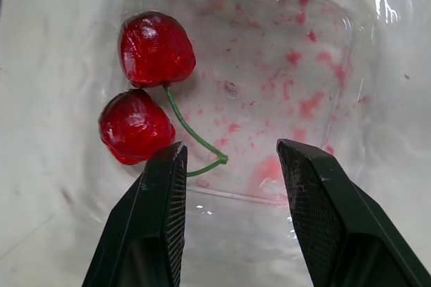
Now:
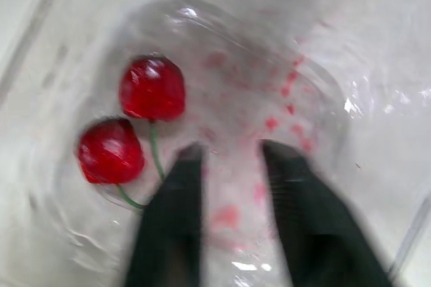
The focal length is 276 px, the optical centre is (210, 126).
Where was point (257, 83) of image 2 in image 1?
[267, 17]
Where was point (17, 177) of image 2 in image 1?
[47, 175]
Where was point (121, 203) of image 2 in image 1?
hidden
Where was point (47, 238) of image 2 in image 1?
[90, 230]
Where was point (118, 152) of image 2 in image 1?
moved
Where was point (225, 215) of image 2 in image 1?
[267, 169]
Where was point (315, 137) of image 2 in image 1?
[347, 61]
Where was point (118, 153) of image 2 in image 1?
moved
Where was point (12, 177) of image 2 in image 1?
[42, 176]
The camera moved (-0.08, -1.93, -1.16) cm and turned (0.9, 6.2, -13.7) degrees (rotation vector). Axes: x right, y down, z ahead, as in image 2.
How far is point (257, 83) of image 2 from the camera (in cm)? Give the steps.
In image 1: (267, 17)
Lens distortion: small
Corrected for the turn = (267, 17) rotated by (-0.9, -6.2, 13.7) degrees = (259, 37)
Parallax in y = 37 − 83 = -46 px
Pixels from centre = 37 − 126 = -89 px
Depth = (focal length × move down − pixels from centre × move ahead) / parallax = (276 × (-1.93) − (-89) × (-1.16)) / (-46) = (-532.68 − 103.24) / (-46) = -635.92 / (-46) = 13.8 cm
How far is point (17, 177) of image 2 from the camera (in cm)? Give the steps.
In image 1: (47, 175)
Lens distortion: small
Corrected for the turn = (47, 175) rotated by (-0.9, -6.2, 13.7) degrees = (-5, 136)
Parallax in y = 136 − 177 = -41 px
Pixels from centre = 136 − 126 = 10 px
Depth = (focal length × move down − pixels from centre × move ahead) / parallax = (276 × (-1.93) − 10 × (-1.16)) / (-41) = (-532.68 − (-11.6)) / (-41) = -521.08 / (-41) = 12.7 cm
